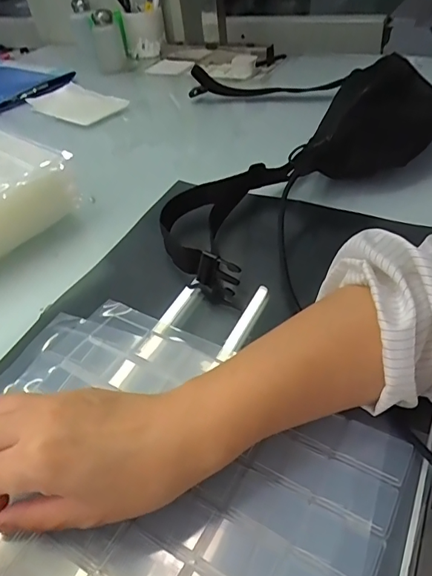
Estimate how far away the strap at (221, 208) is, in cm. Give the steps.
Endpoints: (287, 163), (222, 299)
Physical size ≈ 15.8 cm
Apparent size = sqrt((287 - 222)^2 + (299 - 163)^2) = 151 px
Focal length ≈ 440 px
Depth = focal length * physical size / apparent size = 440 * 15.8 / 151 = 46.0 cm
